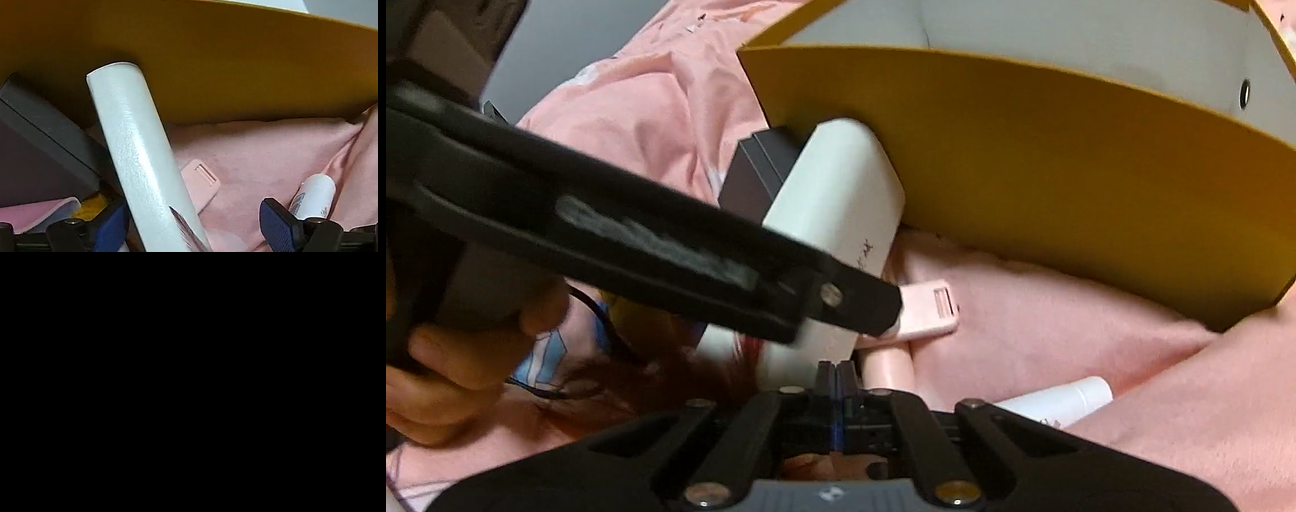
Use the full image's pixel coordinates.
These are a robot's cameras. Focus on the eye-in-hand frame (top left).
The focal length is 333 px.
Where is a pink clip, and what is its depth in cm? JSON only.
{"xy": [203, 181], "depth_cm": 22.4}
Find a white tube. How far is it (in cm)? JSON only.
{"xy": [314, 195], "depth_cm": 22.5}
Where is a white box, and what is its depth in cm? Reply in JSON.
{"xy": [147, 168], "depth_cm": 13.9}
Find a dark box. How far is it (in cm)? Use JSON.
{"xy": [27, 150], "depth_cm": 14.7}
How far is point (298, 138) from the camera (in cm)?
24.6
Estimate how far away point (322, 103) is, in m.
0.251
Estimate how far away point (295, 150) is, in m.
0.241
